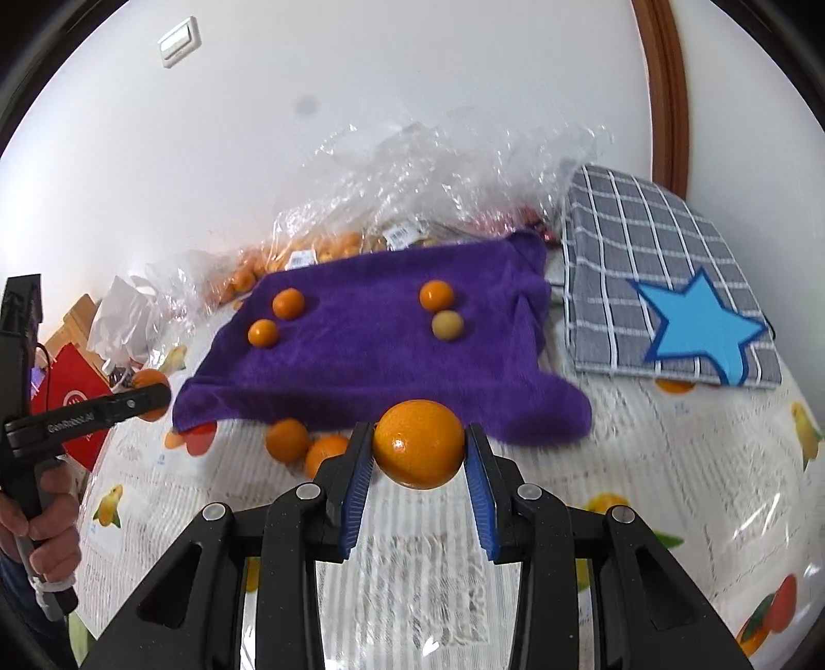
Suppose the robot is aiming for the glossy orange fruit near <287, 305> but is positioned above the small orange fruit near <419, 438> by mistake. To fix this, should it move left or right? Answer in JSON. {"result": "left"}
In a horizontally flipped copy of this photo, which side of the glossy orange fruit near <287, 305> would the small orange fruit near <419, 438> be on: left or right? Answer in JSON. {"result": "left"}
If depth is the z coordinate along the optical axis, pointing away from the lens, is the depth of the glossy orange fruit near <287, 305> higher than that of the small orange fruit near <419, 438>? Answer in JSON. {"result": "yes"}
